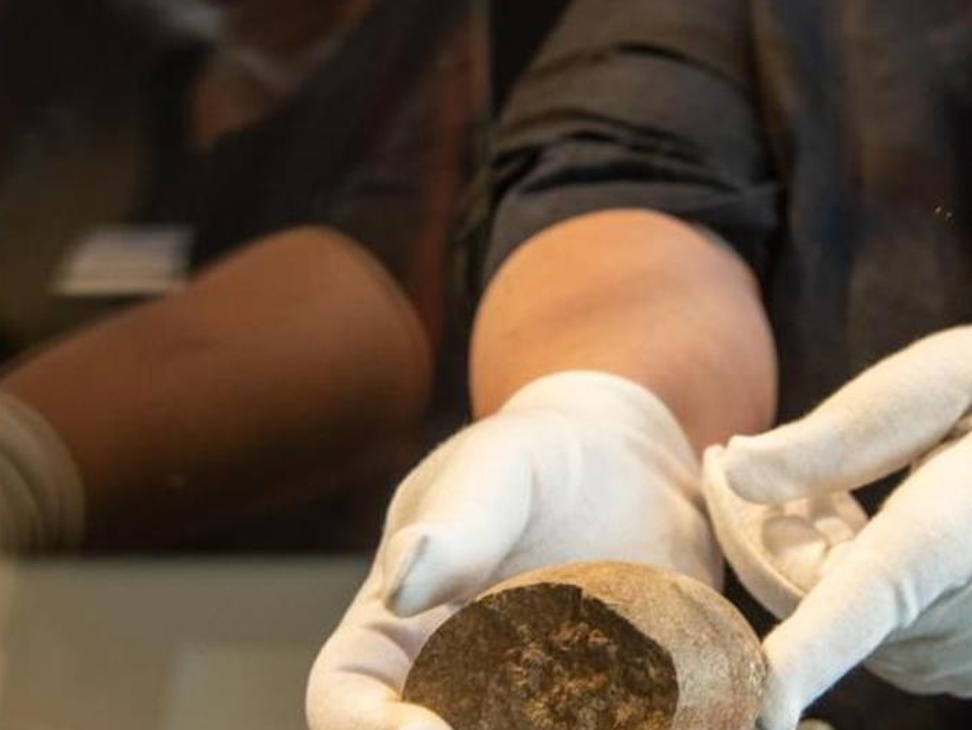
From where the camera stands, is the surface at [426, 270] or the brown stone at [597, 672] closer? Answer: Checking the surface at [426, 270] against the brown stone at [597, 672], the one with less depth is the brown stone at [597, 672].
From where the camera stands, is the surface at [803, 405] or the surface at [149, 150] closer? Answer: Checking the surface at [803, 405] against the surface at [149, 150], the one with less depth is the surface at [803, 405].
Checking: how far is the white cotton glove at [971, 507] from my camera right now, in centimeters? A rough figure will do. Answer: The estimated depth of the white cotton glove at [971, 507] from the camera is 91 cm.
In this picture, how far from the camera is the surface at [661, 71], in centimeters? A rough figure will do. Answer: The camera's distance to the surface at [661, 71] comes out to 100 cm.
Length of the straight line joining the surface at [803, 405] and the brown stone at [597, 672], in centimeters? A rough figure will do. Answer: A string stretched from the surface at [803, 405] to the brown stone at [597, 672] would measure 15 cm.
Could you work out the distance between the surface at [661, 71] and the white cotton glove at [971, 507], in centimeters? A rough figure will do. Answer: Taking depth into account, the surface at [661, 71] and the white cotton glove at [971, 507] are 20 cm apart.
